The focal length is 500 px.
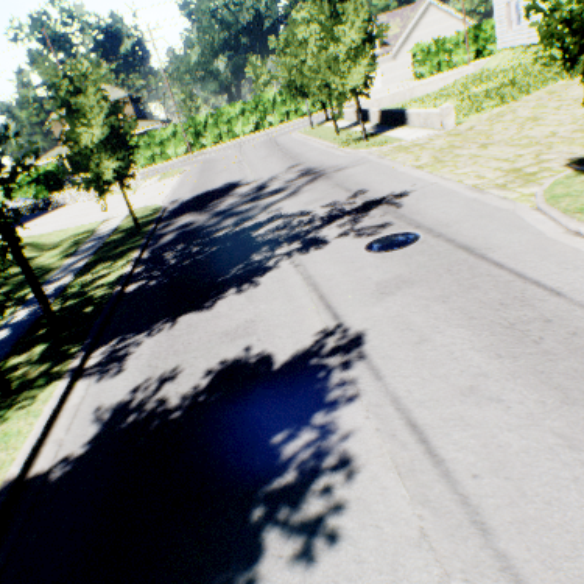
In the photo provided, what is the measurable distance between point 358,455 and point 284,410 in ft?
4.29

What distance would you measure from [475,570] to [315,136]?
31.6 metres

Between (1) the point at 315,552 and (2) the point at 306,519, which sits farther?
(2) the point at 306,519

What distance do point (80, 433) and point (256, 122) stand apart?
51.5 metres

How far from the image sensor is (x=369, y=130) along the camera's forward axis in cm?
2770

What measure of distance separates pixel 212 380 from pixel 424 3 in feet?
214

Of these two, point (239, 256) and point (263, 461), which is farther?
point (239, 256)

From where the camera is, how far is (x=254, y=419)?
5.96 metres

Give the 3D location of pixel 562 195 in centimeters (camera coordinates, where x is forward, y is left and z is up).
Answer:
(994, -515, 182)

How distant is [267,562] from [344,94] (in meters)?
21.6

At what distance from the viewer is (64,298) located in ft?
43.6

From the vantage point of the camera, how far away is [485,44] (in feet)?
175

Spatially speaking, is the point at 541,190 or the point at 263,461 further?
the point at 541,190

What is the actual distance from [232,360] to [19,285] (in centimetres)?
1274

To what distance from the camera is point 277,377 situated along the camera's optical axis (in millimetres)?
6719

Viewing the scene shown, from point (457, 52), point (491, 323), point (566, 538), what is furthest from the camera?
point (457, 52)

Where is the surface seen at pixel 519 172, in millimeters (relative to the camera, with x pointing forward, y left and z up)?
(12415, -5406, 2838)

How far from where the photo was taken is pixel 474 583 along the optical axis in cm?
347

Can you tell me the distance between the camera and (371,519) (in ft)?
13.7

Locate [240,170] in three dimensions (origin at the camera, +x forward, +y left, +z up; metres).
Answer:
(28.49, 2.98, 6.82)

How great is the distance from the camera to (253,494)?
15.8 feet

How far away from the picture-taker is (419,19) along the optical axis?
61.2 metres

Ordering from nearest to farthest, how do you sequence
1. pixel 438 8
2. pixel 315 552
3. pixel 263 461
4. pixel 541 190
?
pixel 315 552, pixel 263 461, pixel 541 190, pixel 438 8
